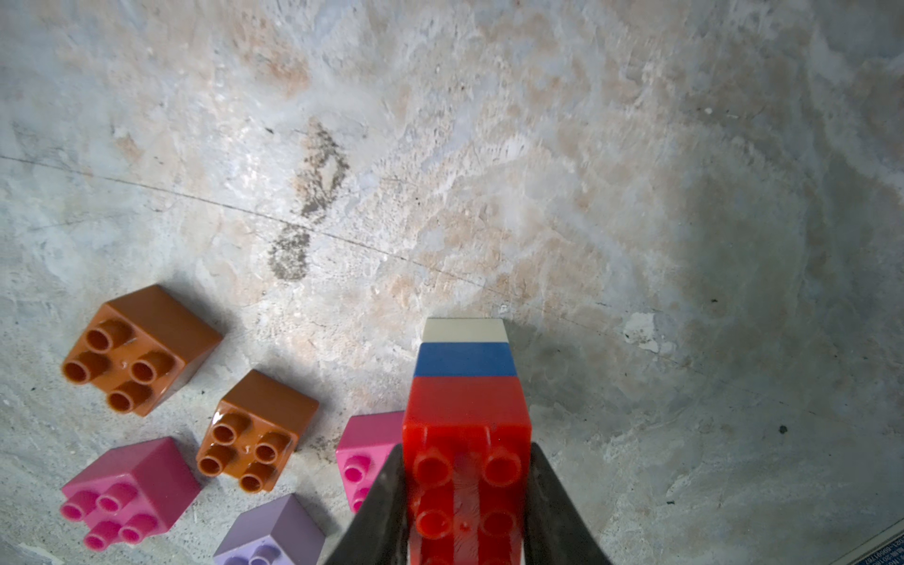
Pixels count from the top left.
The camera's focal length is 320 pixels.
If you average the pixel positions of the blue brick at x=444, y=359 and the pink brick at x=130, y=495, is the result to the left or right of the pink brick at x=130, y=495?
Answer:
Right.
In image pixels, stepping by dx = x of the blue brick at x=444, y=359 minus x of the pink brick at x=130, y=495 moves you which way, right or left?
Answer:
Right.
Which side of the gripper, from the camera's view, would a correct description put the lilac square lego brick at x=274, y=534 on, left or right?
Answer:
Left.
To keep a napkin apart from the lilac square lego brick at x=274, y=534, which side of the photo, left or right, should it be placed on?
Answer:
Right.
